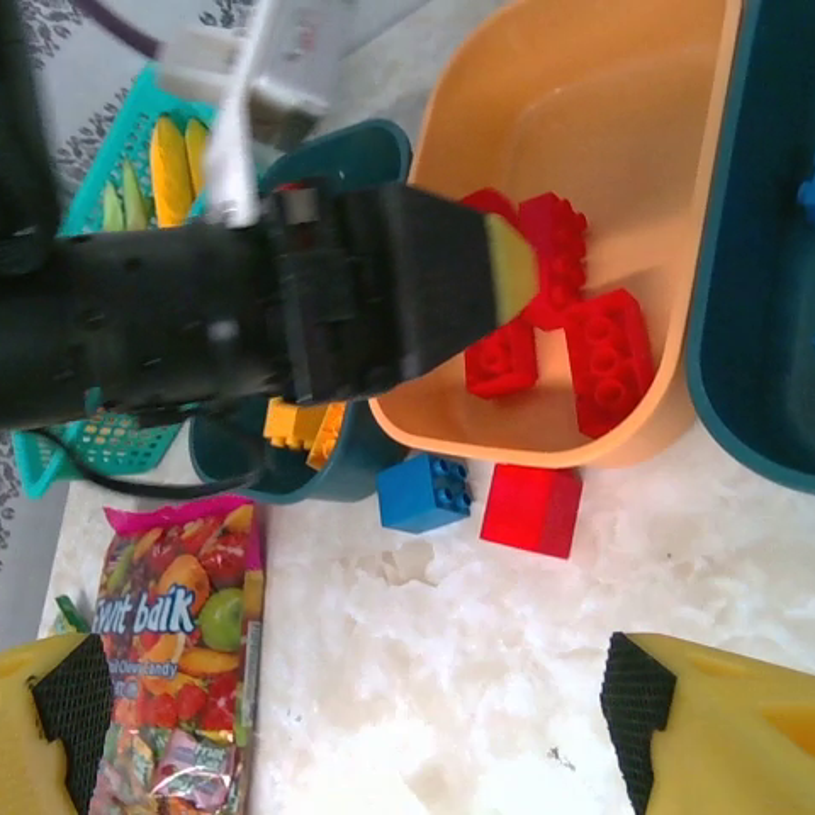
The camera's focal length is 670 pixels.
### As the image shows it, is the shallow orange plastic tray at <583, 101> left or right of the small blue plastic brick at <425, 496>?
right

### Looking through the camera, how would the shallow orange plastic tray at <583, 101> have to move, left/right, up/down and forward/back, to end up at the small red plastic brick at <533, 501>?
left 47 millimetres; down 218 millimetres; back 68 millimetres

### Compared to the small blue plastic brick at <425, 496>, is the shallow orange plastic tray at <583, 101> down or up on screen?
up

